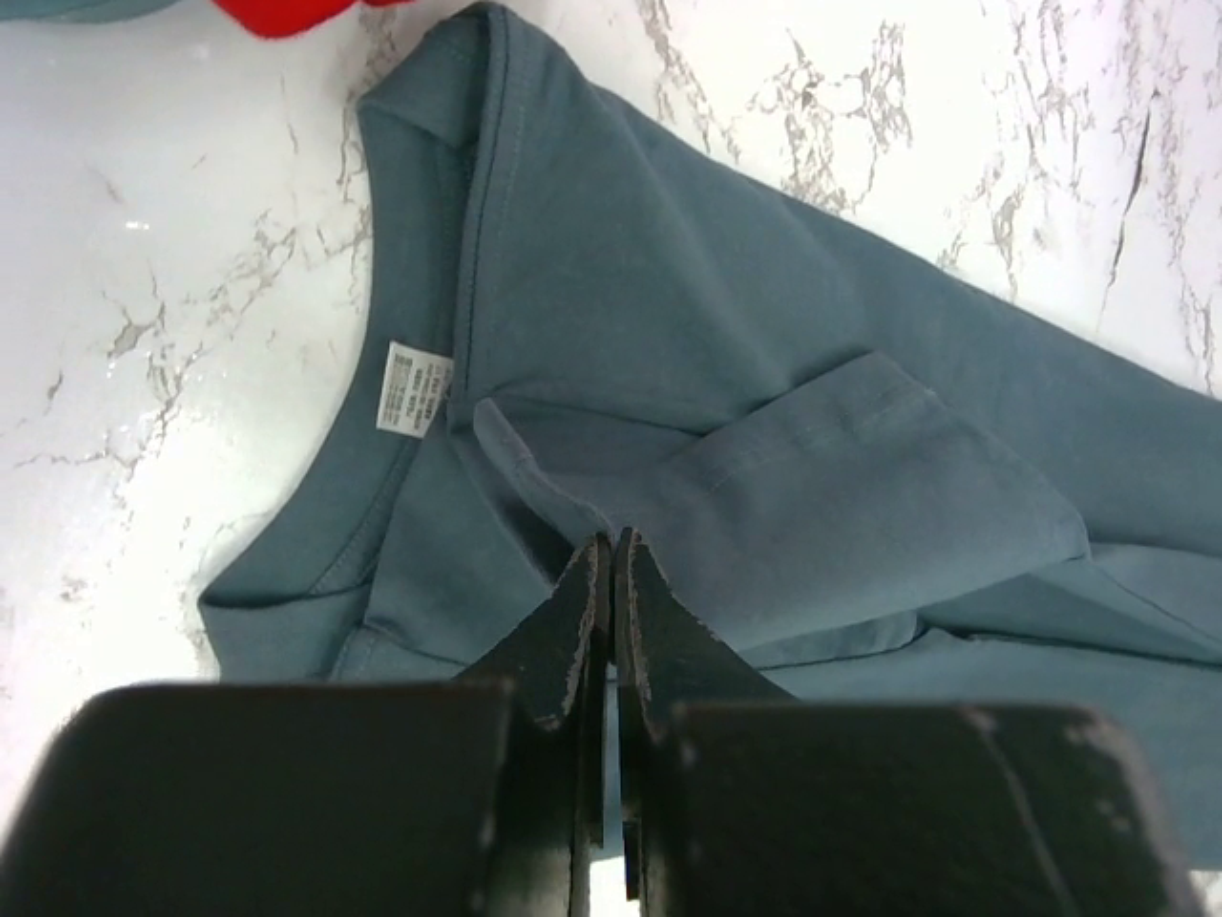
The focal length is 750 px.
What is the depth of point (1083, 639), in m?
0.34
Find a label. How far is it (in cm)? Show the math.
Position in the image: (417, 377)
Edge pixels: (404, 434), (422, 352)
Size in the image = sqrt((422 - 404)^2 + (434 - 352)^2) = 84 px
Actual size ≈ 2.6 cm
Distance = focal length * actual size / size in the image = 750 * 2.6 / 84 = 23.2 cm
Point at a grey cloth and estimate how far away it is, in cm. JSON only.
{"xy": [909, 491], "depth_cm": 25.8}
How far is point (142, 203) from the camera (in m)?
0.20
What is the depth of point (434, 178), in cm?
23.0
